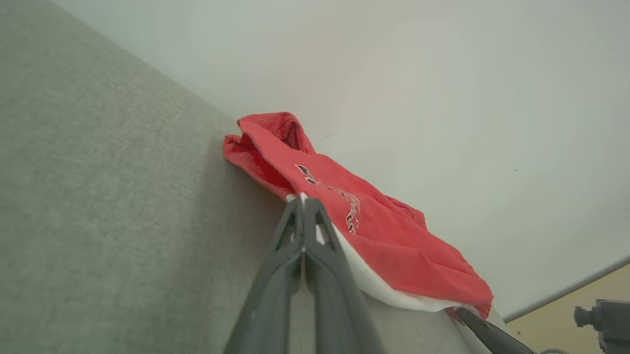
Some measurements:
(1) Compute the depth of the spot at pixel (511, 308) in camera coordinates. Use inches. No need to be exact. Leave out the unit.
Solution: 43
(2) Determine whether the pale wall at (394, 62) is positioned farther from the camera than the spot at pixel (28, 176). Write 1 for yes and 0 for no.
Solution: 1
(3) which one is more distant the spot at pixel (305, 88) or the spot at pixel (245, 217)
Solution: spot at pixel (305, 88)
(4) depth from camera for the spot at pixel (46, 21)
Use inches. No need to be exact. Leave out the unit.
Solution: 6
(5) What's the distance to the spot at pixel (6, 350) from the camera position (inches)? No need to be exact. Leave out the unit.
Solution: 2
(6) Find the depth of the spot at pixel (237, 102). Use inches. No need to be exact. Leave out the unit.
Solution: 17
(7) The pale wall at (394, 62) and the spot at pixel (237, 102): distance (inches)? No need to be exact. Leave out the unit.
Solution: 9
